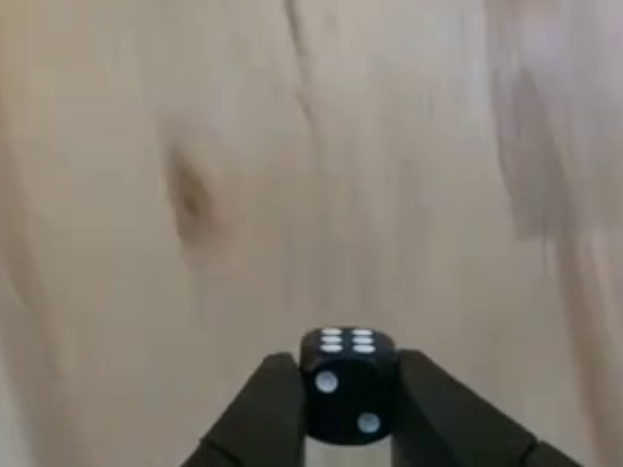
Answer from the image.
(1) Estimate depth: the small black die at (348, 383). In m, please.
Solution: approx. 0.090 meters
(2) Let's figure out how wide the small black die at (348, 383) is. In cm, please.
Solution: approx. 1.2 centimeters
